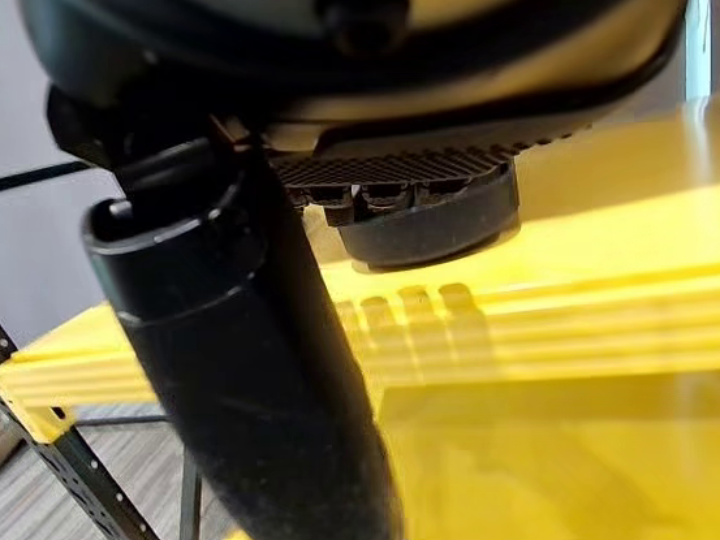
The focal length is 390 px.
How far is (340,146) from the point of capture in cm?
6.3

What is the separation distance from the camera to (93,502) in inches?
19.99

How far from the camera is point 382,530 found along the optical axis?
3.09 inches

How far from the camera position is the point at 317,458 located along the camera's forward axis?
6.6cm

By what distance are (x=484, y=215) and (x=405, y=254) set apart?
49 millimetres

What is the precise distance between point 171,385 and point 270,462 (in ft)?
0.07

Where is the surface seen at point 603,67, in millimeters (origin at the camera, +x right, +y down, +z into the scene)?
(32, -27, 54)

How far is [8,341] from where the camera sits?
0.41 m

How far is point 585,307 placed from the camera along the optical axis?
0.18 m

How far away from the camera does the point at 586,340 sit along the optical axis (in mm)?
175

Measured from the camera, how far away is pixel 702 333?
16.2 centimetres

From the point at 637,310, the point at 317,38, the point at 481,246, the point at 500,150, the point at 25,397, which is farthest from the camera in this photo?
the point at 25,397

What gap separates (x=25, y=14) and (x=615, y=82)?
77 mm

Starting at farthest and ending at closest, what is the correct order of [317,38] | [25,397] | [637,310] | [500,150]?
[25,397] > [637,310] > [500,150] > [317,38]

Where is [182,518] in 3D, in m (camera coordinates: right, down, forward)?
(-0.275, 0.387, 0.586)

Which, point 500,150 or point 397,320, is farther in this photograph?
point 397,320

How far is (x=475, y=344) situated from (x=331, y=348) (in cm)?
14.2

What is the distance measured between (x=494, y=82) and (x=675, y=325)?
164 millimetres

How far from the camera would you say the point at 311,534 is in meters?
0.07

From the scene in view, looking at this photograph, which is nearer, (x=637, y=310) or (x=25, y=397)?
(x=637, y=310)

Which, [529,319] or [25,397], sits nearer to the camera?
[529,319]

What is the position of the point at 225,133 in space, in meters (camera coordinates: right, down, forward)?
(-0.019, -0.019, 0.055)

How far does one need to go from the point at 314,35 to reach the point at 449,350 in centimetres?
17.1
